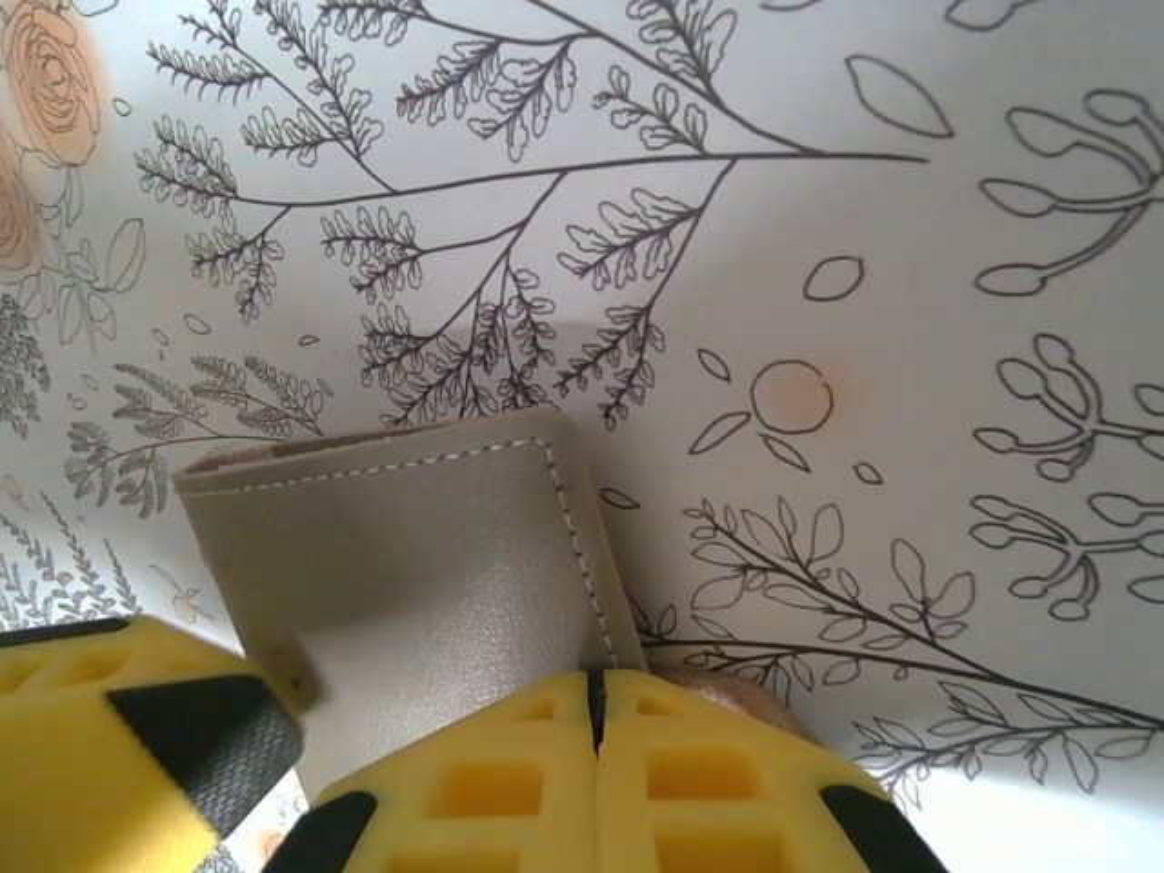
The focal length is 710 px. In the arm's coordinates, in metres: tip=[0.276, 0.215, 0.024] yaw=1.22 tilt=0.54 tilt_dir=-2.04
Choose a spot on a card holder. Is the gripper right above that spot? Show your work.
Card holder: pixel (410, 573)
Where the gripper would land: (641, 650)
Error right in the image: about -0.030 m
Error up in the image: about 0.011 m
Image right, in the arm's axes = (cos(yaw), sin(yaw)) = (cos(1.22), sin(1.22)) = (0.344, 0.939)
Image up, in the arm's axes = (-sin(yaw), cos(yaw)) = (-0.939, 0.344)
Move = error right * image right + error up * image up = -0.030 * (0.344, 0.939) + 0.011 * (-0.939, 0.344) = (-0.021, -0.024) m
Target = tip + move = (0.276, 0.215) + (-0.021, -0.024) = (0.255, 0.191) m
Length of the move = sqrt((-0.021)^2 + (-0.024)^2) = 0.032 m
Lined up (within 0.02 m)? 0.032 >= 0.02, so no
